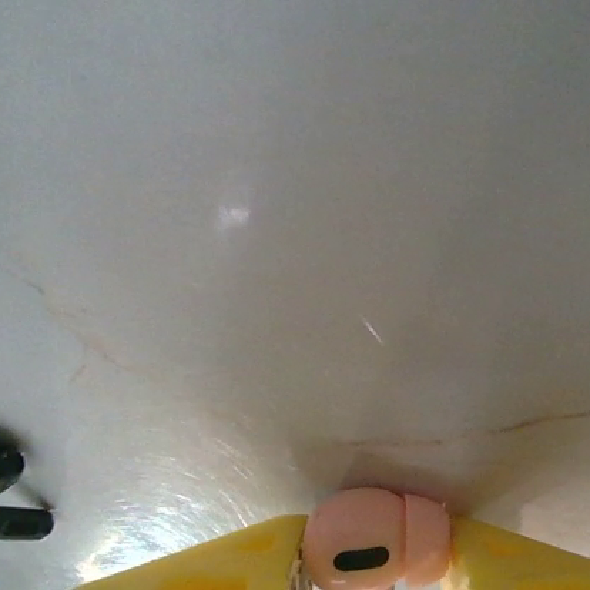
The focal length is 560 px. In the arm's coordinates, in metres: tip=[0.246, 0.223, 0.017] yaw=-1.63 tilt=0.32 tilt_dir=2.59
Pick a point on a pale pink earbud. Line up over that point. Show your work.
Pale pink earbud: at (375, 542)
Spot straight below the gripper: (379, 542)
Error right in the picture ≈ 0.000 m
Error up in the picture ≈ 0.015 m
Picture right, in the arm's axes = (cos(yaw), sin(yaw)) = (cos(-1.63), sin(-1.63)) = (-0.059, -0.998)
Picture up, in the arm's axes = (-sin(yaw), cos(yaw)) = (0.998, -0.059)
Move = error right × picture right + error up × picture up = 0.000 × (-0.059, -0.998) + 0.015 × (0.998, -0.059) = (0.015, -0.001) m
Target = tip + move = (0.246, 0.223) + (0.015, -0.001) = (0.261, 0.222) m
Distance to move = √(0.015² + (-0.001)²) = 0.015 m
Lined up to begin with (within 0.02 m)? 0.015 < 0.02, so yes
